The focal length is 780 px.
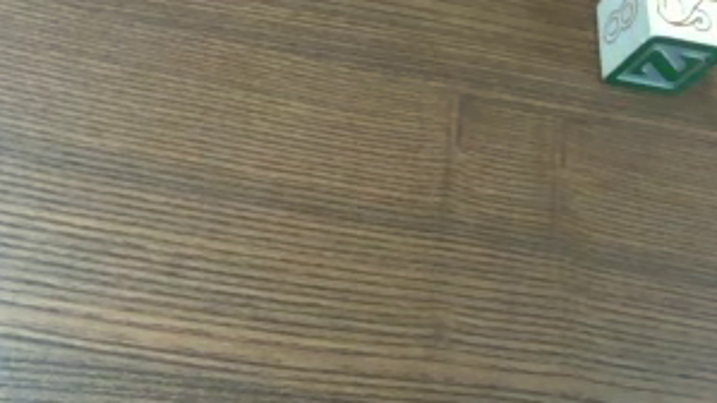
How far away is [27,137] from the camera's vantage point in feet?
0.70

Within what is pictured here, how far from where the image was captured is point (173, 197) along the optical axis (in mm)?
218

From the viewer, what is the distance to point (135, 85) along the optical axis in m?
0.23

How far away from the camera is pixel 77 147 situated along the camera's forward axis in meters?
0.22

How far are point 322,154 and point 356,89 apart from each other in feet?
0.08

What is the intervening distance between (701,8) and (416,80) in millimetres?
93

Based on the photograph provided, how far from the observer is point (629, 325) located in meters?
0.24

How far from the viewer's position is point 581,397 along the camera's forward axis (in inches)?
8.89

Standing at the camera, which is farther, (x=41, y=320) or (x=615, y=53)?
(x=615, y=53)

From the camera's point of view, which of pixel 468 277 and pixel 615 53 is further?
pixel 615 53

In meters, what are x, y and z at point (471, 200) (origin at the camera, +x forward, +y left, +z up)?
(0.241, -0.035, 0.000)

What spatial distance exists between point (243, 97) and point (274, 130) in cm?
1.4

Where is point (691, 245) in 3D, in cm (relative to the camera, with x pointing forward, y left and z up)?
(25.5, -11.0, -1.5)

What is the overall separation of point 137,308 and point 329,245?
56 millimetres

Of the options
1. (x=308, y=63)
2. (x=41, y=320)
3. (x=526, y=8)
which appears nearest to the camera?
(x=41, y=320)

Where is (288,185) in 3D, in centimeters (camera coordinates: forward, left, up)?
(22.7, 2.0, 0.4)

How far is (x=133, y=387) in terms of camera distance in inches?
7.73

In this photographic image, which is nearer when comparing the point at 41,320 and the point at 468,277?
the point at 41,320

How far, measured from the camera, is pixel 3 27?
8.82 inches

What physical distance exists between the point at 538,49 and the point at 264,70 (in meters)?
0.09

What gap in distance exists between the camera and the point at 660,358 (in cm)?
23.7

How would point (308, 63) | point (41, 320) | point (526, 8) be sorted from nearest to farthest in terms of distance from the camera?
point (41, 320)
point (308, 63)
point (526, 8)

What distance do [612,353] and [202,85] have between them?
147 millimetres
